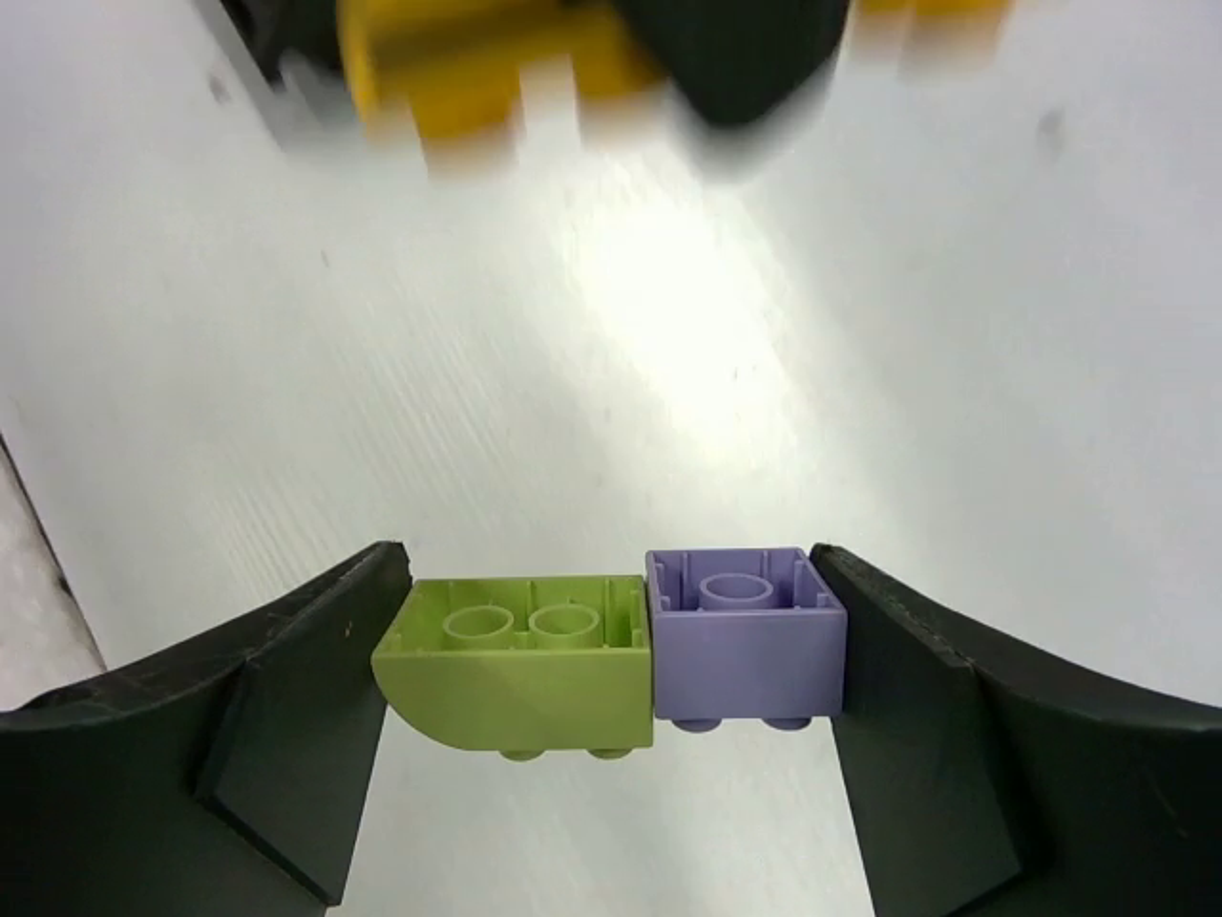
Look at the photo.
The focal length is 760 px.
Input: Can you tell whether the green brick at pixel (520, 669) is broader than 1.9 cm? (Y/N)
Output: Y
Input: Would you mind estimating how wide the purple brick at pixel (749, 621) is, in centimeters?
Output: 3
Input: Straight-line distance, the green brick at pixel (520, 669) to the purple brick at pixel (749, 621), in centimeters?
Output: 4
